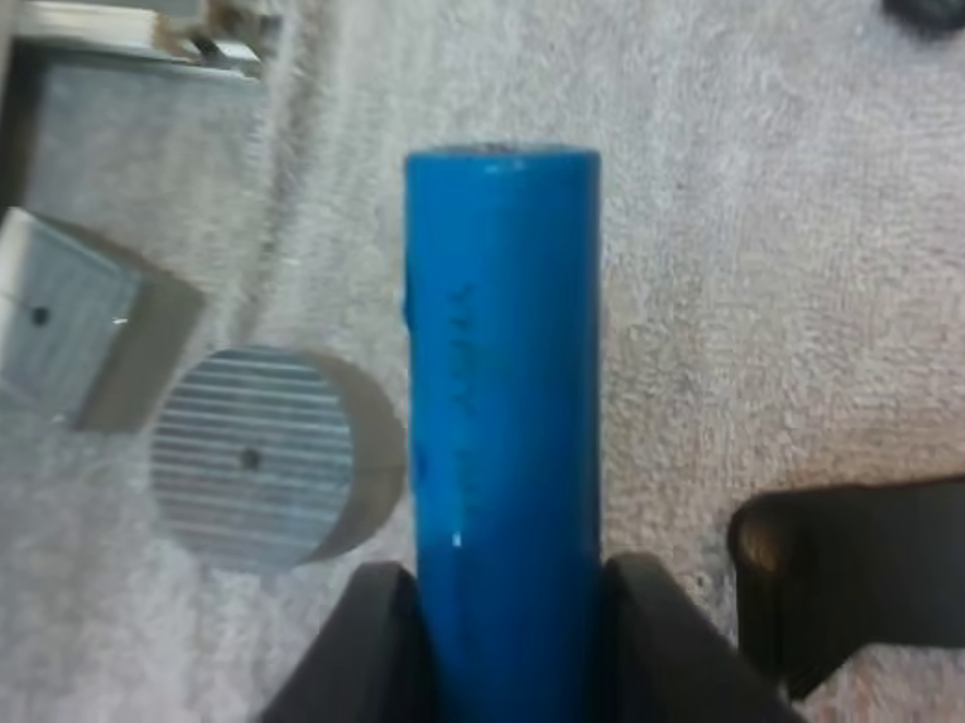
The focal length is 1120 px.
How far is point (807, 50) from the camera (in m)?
0.240
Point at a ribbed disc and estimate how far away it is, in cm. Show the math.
Position in the image: (250, 454)
Endpoints: (252, 347), (252, 570)
Size in pixels = 570 − 347 = 223 px
True size ≈ 4.7 cm
Distance = focal length × true size ÷ size in pixels = 1120 × 4.7 ÷ 223 = 23.6 cm
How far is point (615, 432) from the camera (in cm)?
24.5
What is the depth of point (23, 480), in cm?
29.2
